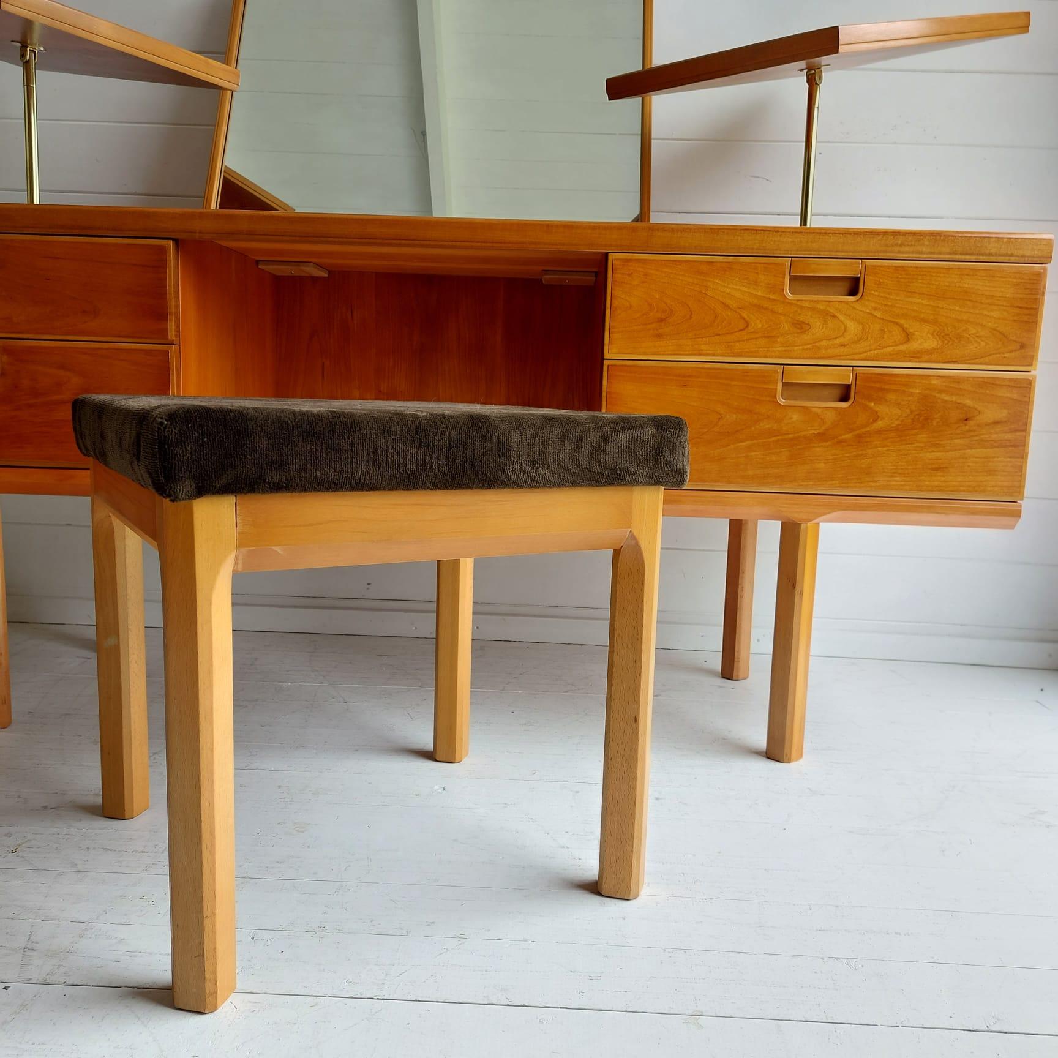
Input: The dressing table stool seen at (348, 518) less wide than 0.3 m? Yes or no?
Output: No
Input: How long is it, the brass support rod seen at (809, 143)?
Output: 0.18 m
Input: Quick question, how long is the drawer seen at (825, 311)?
Output: 0.44 m
Input: How long is the brown fabric cushion?
Output: 0.45 m
Input: Say which is more distant from the camera: the brass support rod seen at (809, 143) or the dressing table stool seen at (348, 518).
Output: The brass support rod
Input: distance from camera to the drawer seen at (825, 311)?
Output: 1.39 m
